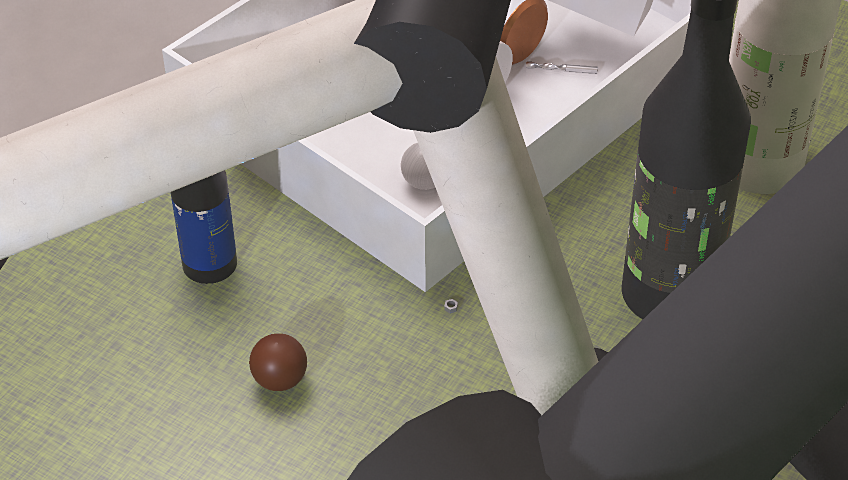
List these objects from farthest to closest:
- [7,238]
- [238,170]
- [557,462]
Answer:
[238,170], [7,238], [557,462]

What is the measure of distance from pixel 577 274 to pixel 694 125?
0.22 m

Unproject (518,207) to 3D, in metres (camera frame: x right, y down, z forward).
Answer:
(0.049, -0.017, 0.890)

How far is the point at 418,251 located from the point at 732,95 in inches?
11.01

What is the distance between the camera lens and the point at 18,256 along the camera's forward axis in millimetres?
1365

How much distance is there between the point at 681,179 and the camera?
119.6 cm

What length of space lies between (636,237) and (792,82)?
0.18 m

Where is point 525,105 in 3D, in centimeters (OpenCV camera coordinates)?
(8.8, -11.7, 148.1)

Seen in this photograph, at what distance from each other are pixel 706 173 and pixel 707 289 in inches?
20.18

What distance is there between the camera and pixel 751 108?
1.35m

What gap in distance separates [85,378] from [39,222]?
515 mm

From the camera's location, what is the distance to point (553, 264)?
928mm

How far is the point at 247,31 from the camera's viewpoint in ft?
4.88

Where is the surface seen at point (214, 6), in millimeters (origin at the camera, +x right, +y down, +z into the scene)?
(-359, -401, 2926)

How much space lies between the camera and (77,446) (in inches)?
48.65

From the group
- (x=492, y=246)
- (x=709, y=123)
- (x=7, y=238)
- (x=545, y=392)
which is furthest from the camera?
(x=709, y=123)

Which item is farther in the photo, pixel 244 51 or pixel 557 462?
pixel 244 51

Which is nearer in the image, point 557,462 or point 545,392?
point 557,462

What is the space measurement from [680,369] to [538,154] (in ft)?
2.32

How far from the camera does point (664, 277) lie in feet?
4.17

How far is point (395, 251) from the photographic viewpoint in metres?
1.33

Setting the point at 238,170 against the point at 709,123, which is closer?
the point at 709,123

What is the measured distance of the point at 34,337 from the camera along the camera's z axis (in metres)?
1.31
